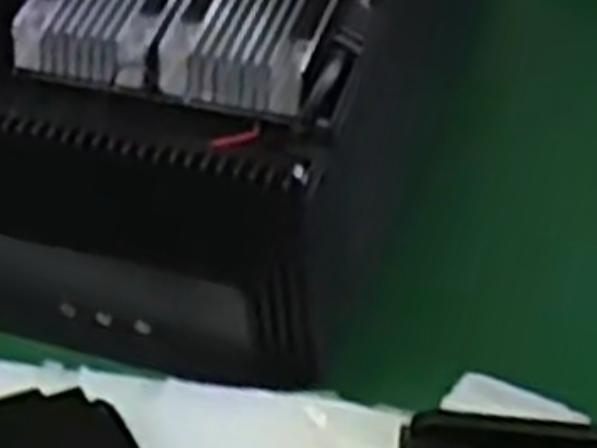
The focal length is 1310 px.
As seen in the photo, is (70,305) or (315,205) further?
(70,305)

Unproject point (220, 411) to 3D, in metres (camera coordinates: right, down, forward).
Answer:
(-0.033, 0.080, 0.559)

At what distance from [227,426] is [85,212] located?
111 millimetres

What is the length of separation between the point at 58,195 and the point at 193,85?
0.08 metres

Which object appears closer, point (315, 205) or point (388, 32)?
point (315, 205)

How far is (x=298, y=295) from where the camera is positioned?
0.53 metres

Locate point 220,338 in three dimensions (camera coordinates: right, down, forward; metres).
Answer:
(-0.034, 0.050, 0.568)

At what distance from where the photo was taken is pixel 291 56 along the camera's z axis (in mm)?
571

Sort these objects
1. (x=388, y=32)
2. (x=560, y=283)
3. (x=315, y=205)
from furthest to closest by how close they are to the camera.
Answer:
1. (x=560, y=283)
2. (x=388, y=32)
3. (x=315, y=205)

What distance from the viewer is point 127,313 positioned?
0.58 meters

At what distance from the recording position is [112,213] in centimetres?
56.7

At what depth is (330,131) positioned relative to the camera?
1.666 ft

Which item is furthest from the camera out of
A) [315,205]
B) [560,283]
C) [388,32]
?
[560,283]

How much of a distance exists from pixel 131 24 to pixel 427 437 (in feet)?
0.93

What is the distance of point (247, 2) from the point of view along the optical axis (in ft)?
1.94

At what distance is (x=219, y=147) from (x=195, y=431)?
0.394 feet

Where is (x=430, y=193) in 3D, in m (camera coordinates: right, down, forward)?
(0.079, -0.018, 0.796)

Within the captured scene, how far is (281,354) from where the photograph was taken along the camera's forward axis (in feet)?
1.81

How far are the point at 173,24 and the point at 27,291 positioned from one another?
0.450 ft

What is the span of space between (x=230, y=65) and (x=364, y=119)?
72mm

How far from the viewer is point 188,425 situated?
552mm

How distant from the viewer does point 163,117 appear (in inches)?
22.45

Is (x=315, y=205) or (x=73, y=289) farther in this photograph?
(x=73, y=289)
